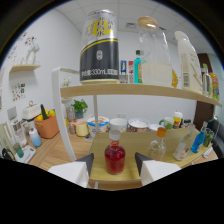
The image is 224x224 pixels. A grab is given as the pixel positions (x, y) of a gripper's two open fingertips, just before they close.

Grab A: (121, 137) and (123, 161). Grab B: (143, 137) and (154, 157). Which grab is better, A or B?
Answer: A

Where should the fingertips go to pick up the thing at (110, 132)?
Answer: [[102, 152], [126, 143]]

